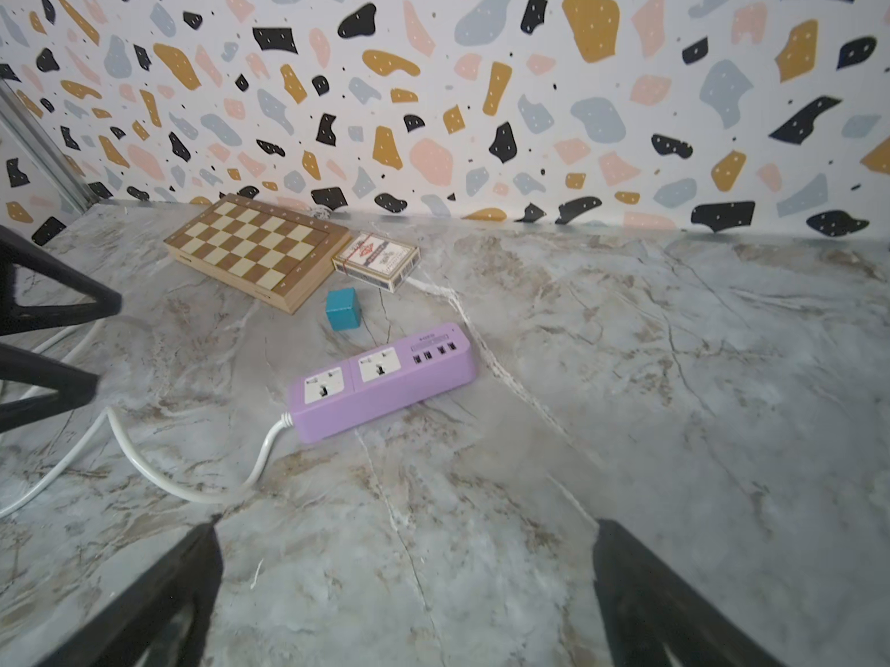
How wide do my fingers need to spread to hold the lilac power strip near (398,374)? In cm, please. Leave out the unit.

5.3

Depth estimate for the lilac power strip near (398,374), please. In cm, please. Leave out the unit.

31.3

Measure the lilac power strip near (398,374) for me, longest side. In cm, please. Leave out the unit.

15.3

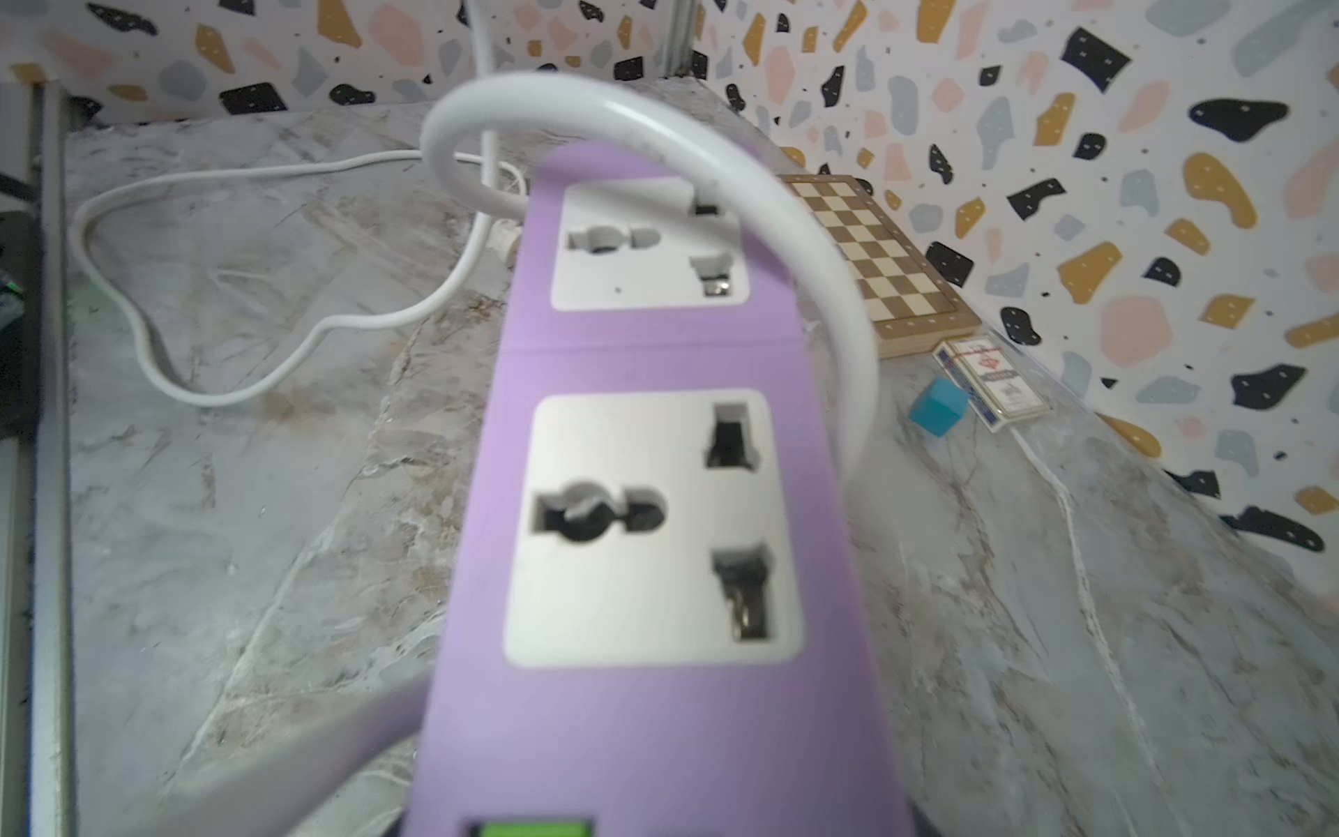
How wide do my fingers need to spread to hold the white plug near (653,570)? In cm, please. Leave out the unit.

3.4

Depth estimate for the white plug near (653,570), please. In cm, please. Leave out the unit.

5.7

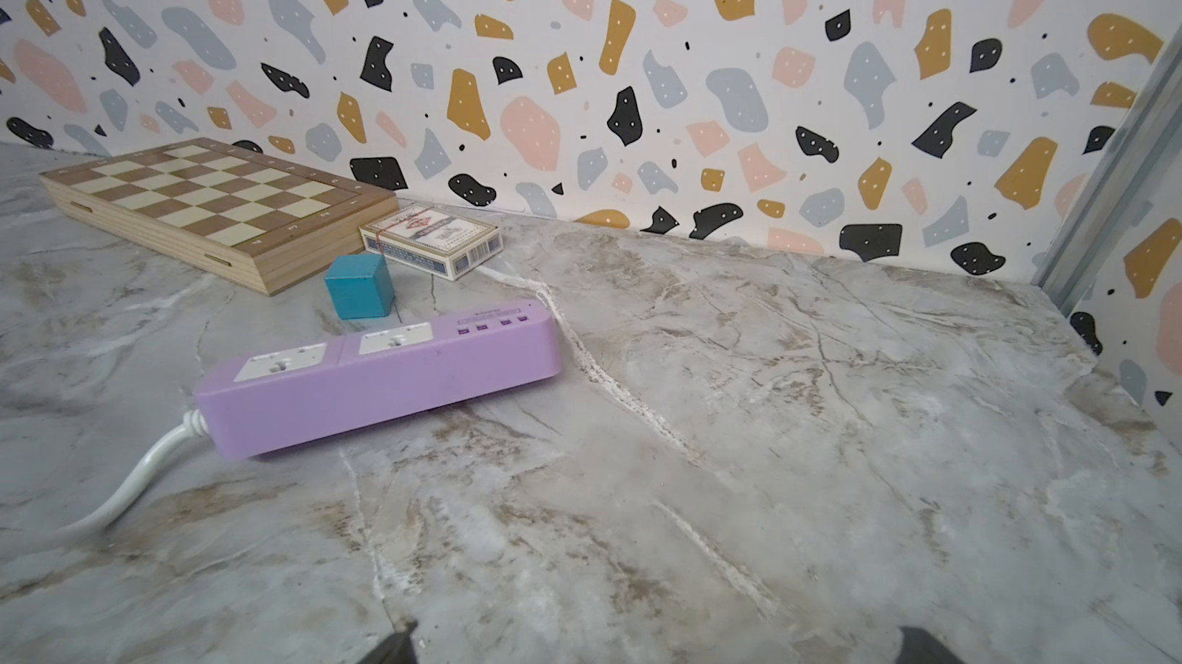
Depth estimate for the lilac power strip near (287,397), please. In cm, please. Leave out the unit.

21.8

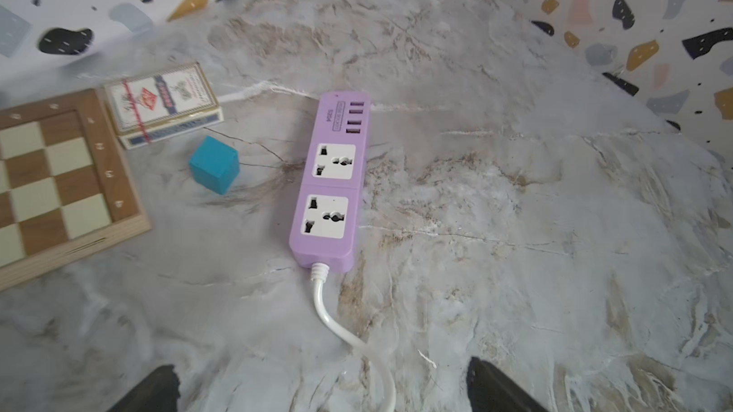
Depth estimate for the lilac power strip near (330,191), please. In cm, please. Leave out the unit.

24.7

